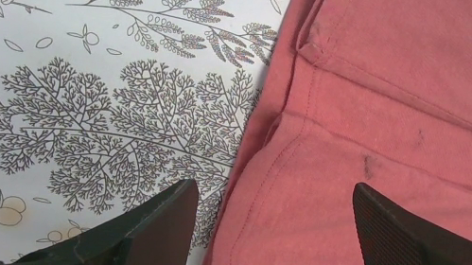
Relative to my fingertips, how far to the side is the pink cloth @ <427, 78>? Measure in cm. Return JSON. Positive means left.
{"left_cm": -10.0}
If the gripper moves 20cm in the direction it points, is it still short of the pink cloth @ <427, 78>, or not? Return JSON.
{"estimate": false}
